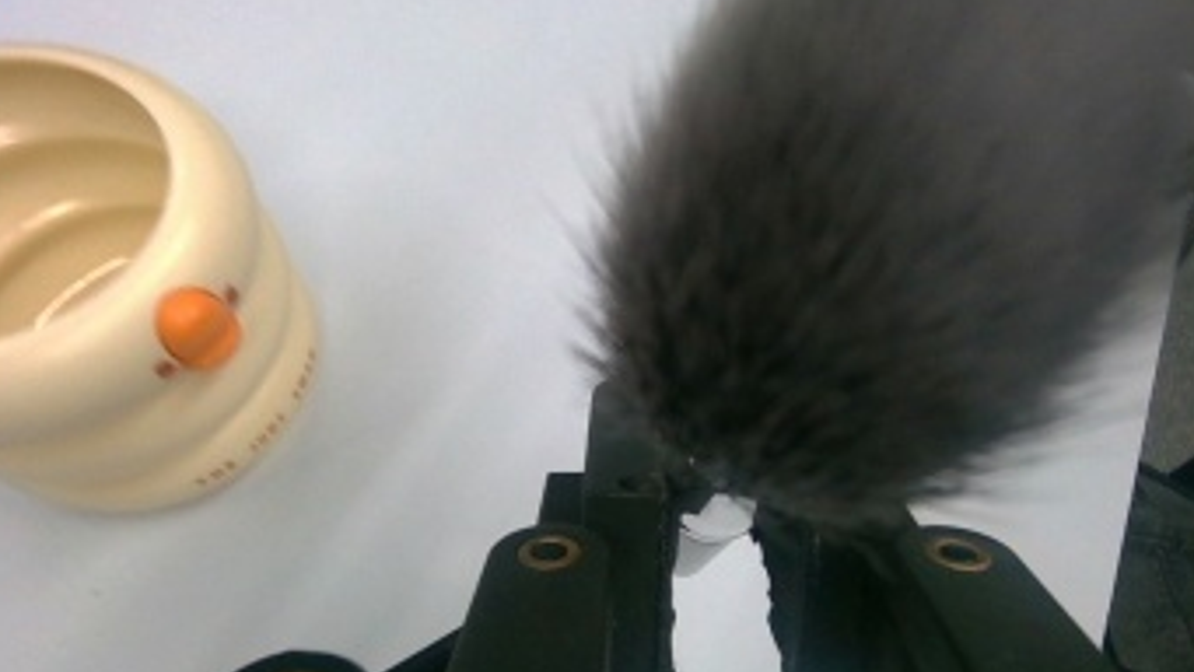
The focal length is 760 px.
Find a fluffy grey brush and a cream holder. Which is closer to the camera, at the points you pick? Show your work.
Fluffy grey brush: pixel (894, 201), depth ≈ 6.2 cm
Cream holder: pixel (106, 323), depth ≈ 16.1 cm
Depths: 6.2 < 16.1
Closer: fluffy grey brush
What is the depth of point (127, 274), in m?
0.163
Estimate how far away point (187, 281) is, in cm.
17.0
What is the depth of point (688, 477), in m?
0.082
